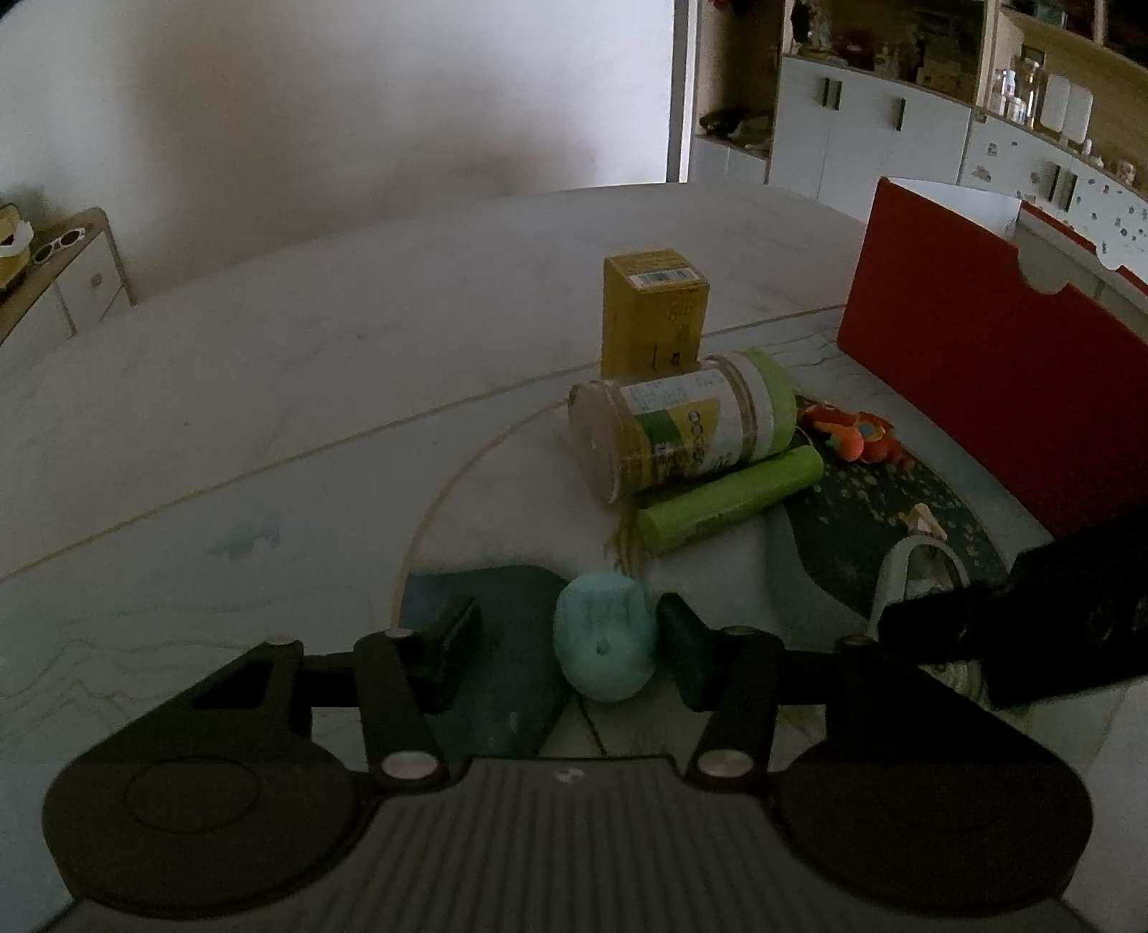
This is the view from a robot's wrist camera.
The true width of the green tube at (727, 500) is 1.7 cm.
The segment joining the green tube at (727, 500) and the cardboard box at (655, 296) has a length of 7.7 cm.
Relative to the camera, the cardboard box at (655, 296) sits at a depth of 18.3 cm.
